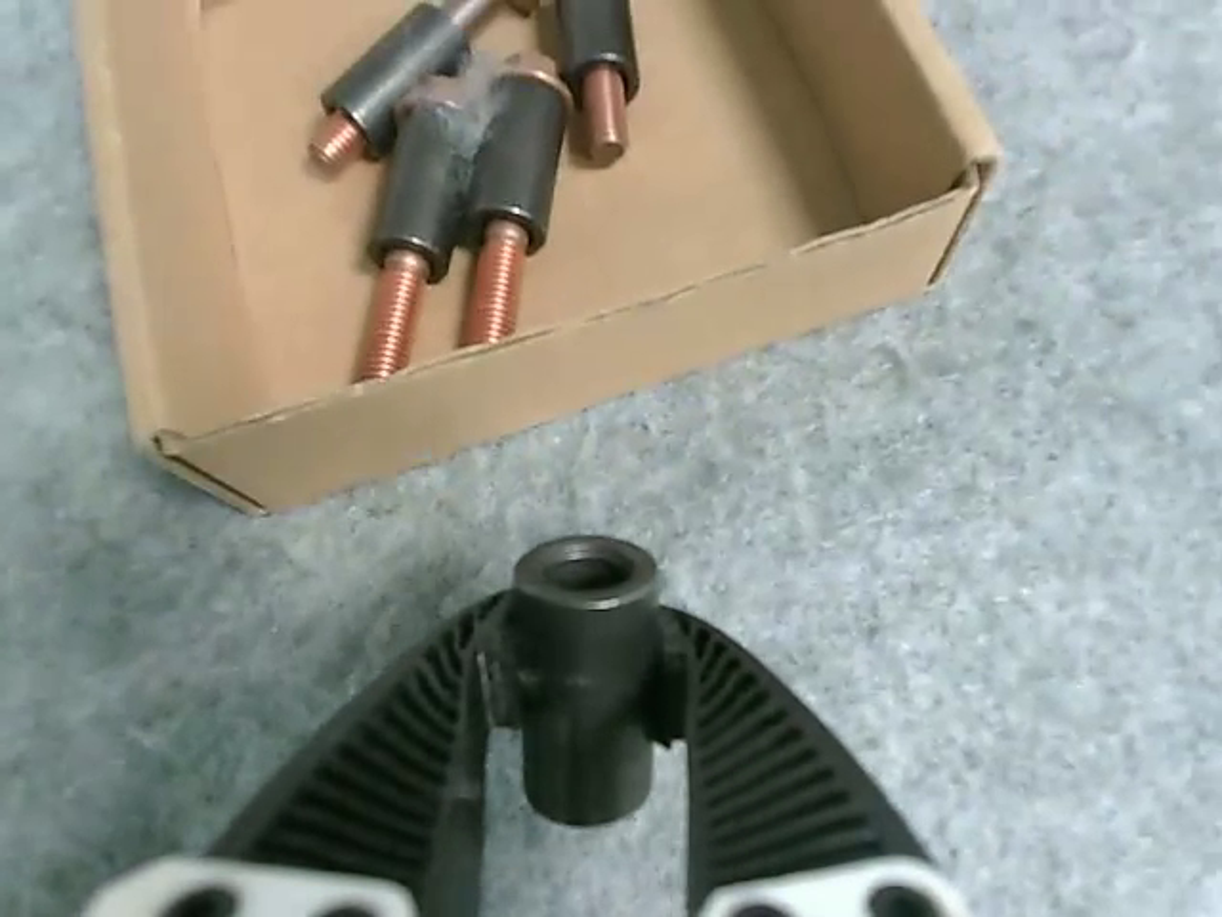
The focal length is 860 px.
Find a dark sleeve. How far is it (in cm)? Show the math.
Position in the image: (583, 717)
Edge pixels: (562, 537), (599, 823)
Size in the image = sqrt((599 - 562)**2 + (823 - 537)**2) = 288 px
Real size ~ 4.0 cm
Depth = focal length * real size / size in the image = 860 * 4.0 / 288 = 11.9 cm
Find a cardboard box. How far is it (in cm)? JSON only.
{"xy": [575, 383], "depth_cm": 16.6}
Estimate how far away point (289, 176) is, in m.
0.207
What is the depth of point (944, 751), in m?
0.148
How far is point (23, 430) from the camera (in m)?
0.188
